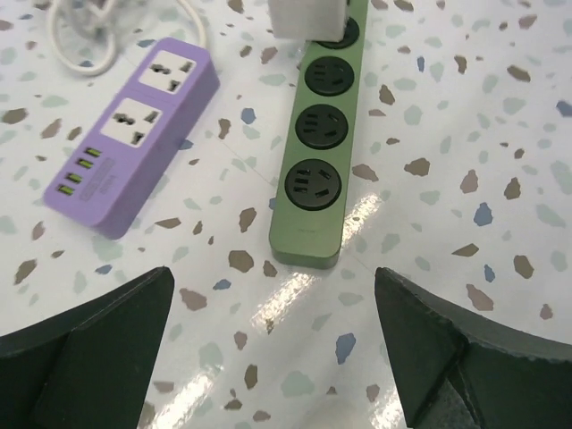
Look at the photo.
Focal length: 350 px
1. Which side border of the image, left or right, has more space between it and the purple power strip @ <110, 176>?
right
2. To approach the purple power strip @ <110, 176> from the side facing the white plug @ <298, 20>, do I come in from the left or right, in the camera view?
right
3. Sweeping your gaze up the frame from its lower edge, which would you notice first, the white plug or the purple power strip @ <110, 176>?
the purple power strip
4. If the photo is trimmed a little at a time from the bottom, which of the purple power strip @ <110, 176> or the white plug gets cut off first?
the purple power strip
